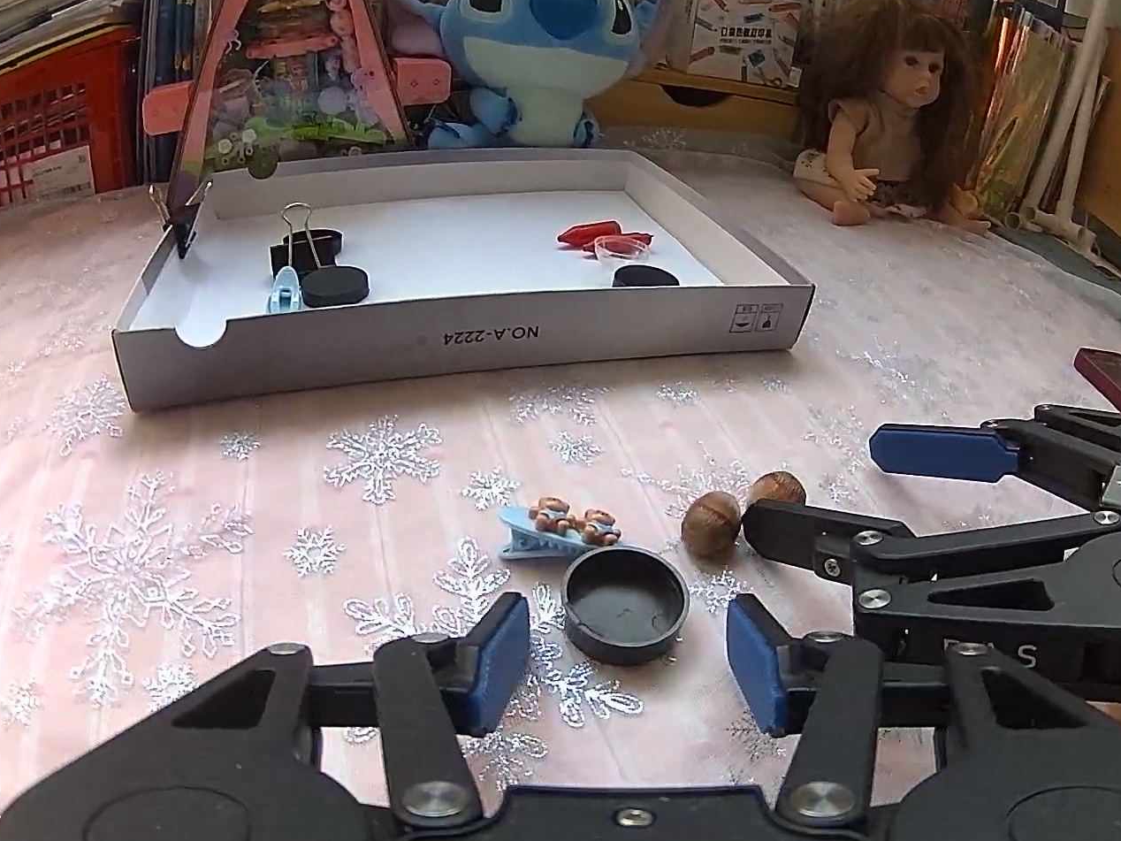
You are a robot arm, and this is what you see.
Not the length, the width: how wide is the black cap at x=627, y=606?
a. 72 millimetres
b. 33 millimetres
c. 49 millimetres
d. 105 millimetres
b
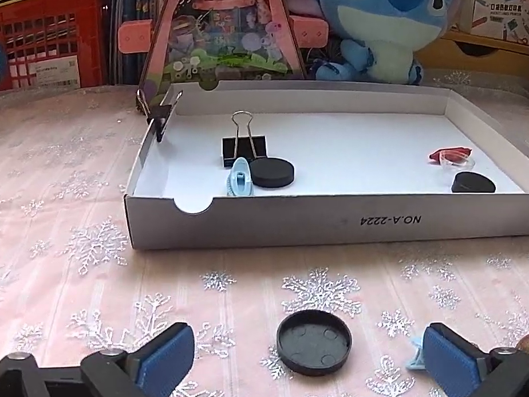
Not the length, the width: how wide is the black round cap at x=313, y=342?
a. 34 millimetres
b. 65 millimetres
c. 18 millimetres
a
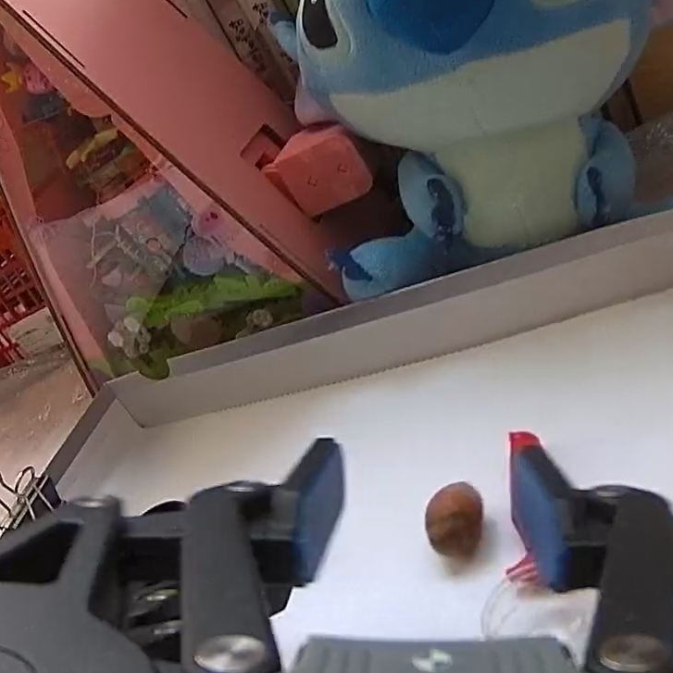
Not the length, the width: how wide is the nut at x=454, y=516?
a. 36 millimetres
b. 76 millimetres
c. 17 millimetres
c
